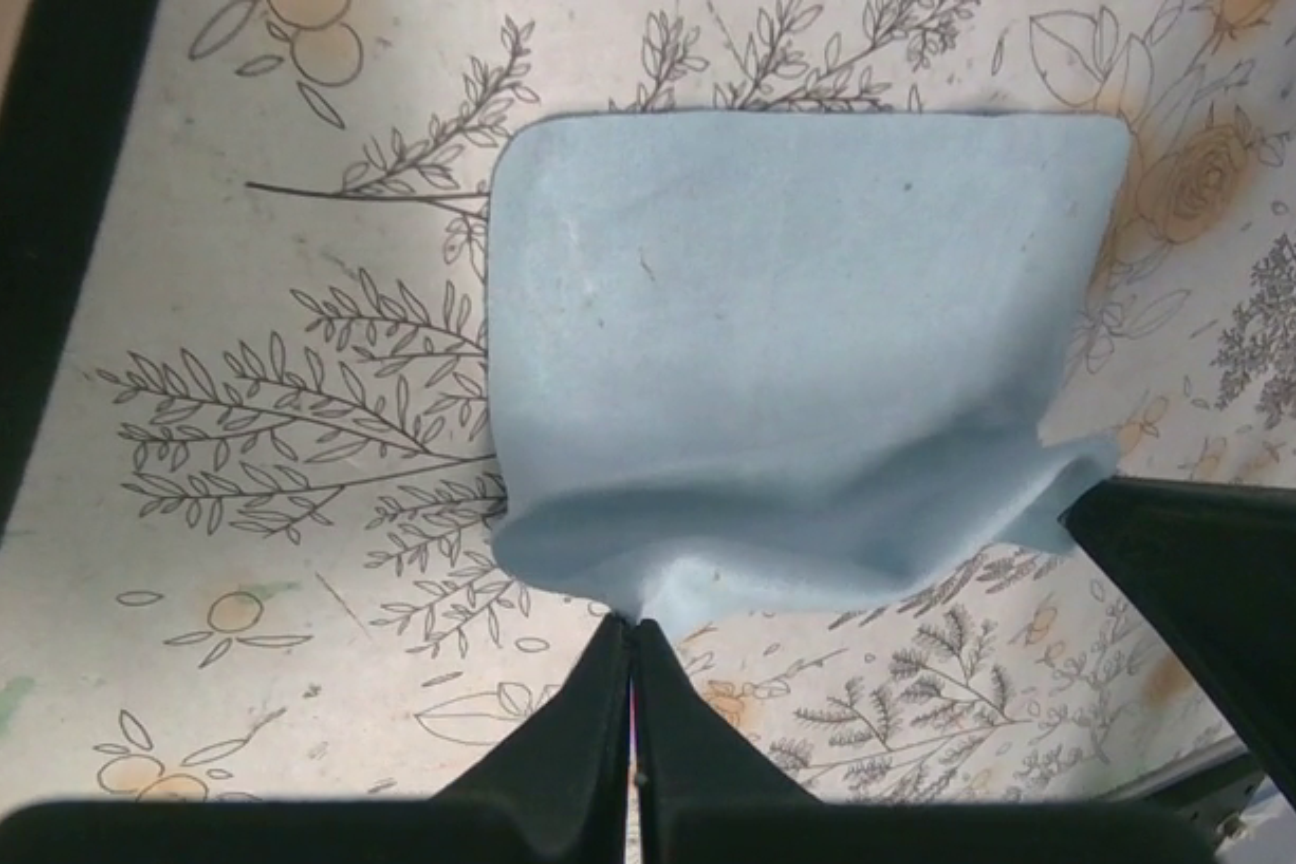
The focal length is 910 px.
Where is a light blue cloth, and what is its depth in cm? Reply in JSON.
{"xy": [789, 284], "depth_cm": 16.6}
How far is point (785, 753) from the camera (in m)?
0.24
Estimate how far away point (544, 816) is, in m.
0.07
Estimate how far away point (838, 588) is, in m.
0.17
